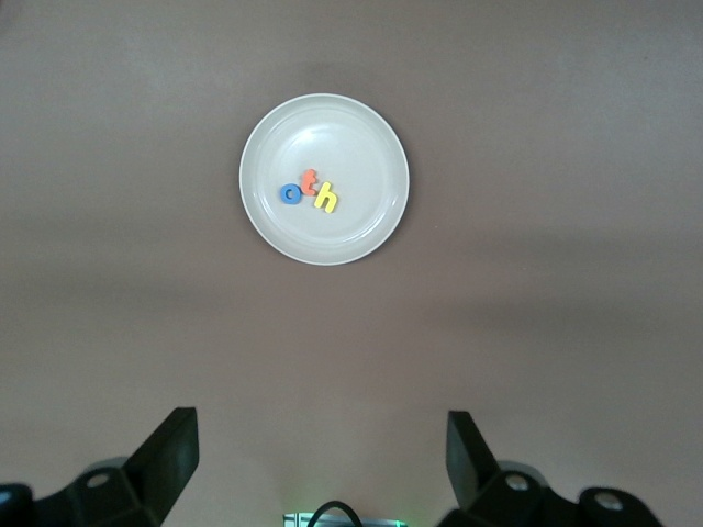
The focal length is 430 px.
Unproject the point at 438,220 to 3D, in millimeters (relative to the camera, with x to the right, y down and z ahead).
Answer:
(104, -56, 525)

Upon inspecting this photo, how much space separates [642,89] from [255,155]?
1.460 feet

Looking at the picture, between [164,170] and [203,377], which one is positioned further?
[203,377]

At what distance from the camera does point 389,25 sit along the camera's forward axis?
467mm

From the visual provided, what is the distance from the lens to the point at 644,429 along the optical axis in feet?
1.93

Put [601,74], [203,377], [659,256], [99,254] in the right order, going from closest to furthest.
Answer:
[601,74], [659,256], [99,254], [203,377]

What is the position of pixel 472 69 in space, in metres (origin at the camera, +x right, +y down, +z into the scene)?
(0.133, -0.220, 0.476)

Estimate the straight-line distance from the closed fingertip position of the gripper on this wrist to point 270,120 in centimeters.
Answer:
39.7

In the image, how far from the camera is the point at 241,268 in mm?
557

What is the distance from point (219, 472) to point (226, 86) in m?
0.55

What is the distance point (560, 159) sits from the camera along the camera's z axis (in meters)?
0.50

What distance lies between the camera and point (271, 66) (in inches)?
19.09

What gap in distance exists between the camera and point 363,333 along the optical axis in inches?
22.54

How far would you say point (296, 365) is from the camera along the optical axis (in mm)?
591

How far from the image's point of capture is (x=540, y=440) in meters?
0.60

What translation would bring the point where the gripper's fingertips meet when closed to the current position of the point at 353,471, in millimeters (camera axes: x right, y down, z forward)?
(9, 249, 468)

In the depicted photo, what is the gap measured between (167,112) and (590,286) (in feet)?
1.85

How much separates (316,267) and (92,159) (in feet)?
1.02

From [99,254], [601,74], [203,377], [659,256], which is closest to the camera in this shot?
[601,74]

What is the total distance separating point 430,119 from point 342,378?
0.36 metres

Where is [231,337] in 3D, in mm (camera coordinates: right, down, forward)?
(-170, 100, 585)

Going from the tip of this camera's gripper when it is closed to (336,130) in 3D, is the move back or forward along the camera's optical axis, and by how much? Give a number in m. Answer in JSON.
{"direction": "forward", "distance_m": 0.332}

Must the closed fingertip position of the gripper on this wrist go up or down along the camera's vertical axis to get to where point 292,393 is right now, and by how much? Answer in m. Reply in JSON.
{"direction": "down", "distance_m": 0.123}

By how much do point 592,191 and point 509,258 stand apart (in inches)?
4.89

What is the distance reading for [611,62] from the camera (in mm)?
466

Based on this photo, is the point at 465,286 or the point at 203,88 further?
the point at 465,286

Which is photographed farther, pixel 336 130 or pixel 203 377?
pixel 203 377
